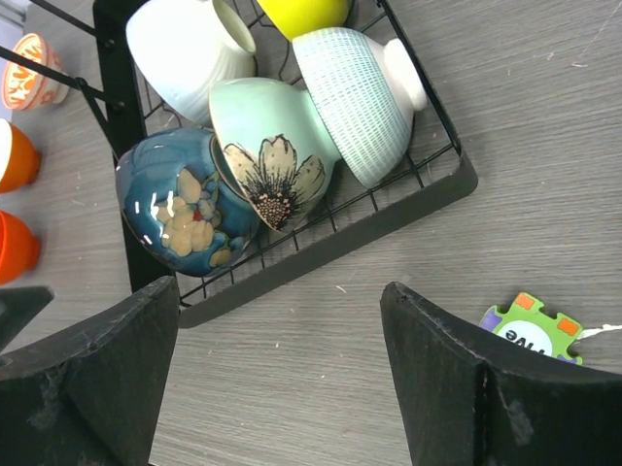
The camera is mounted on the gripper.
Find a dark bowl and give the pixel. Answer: (182, 208)
